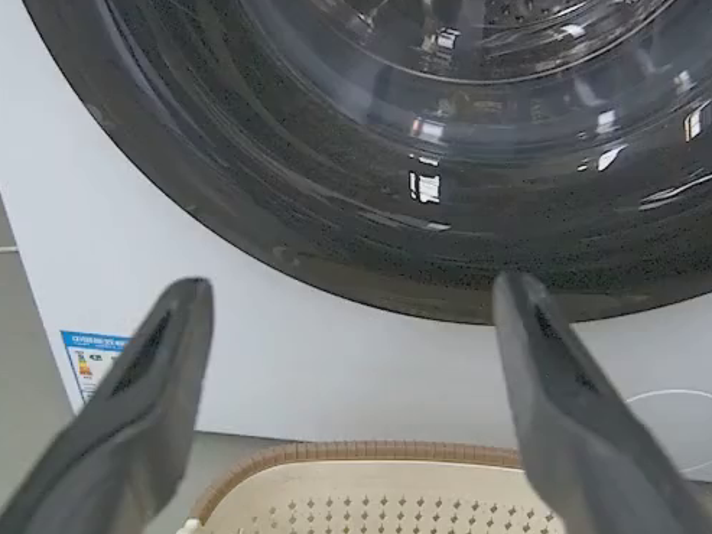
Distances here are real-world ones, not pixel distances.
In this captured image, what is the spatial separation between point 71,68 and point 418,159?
195 millimetres

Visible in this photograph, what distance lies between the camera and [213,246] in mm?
478

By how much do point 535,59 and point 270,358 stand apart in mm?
291

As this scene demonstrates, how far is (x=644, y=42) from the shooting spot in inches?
15.55

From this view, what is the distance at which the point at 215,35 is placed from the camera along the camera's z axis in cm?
37.5

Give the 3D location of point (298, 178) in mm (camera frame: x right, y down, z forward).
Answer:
(-33, -50, 399)

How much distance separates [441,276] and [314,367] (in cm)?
17.0

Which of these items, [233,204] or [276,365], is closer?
[233,204]

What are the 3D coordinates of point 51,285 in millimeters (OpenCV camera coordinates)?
(-223, 13, 518)

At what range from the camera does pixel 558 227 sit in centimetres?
39.2

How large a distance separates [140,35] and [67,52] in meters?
0.041

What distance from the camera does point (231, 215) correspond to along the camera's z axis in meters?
0.412

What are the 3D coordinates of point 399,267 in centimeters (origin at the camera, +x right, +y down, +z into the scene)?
(2.4, 0.1, 41.7)

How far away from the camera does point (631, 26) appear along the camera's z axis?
0.396 metres

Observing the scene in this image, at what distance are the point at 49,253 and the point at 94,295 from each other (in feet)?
0.145

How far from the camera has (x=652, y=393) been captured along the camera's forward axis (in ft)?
1.728

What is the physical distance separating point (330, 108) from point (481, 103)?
0.093 m

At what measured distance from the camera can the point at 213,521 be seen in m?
0.434

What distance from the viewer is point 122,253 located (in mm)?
491
